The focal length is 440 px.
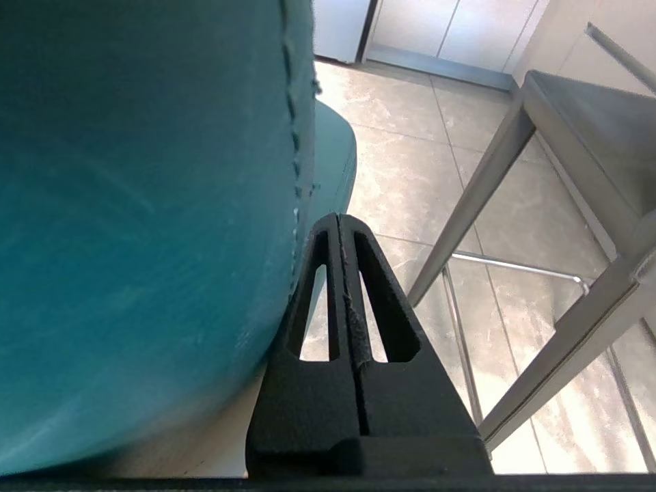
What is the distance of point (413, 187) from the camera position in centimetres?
147.7

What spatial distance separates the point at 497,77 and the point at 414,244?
1350 mm

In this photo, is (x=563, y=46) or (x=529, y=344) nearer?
(x=529, y=344)

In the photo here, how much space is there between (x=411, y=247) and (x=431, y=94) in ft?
3.553

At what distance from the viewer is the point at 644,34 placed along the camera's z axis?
4.786ft

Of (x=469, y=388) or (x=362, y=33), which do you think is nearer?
(x=469, y=388)

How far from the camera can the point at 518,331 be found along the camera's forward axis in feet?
3.708

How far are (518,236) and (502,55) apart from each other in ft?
3.685

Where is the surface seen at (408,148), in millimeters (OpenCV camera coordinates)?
(292, -360, 1648)

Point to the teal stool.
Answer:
(67, 206)

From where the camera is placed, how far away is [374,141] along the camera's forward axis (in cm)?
163.2

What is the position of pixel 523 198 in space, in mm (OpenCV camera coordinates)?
(686, -168, 1596)

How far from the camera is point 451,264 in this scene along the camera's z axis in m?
1.252

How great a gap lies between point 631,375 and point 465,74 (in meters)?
1.574

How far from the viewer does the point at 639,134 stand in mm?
608

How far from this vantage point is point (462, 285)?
3.928 feet

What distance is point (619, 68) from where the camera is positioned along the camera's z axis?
1527 mm
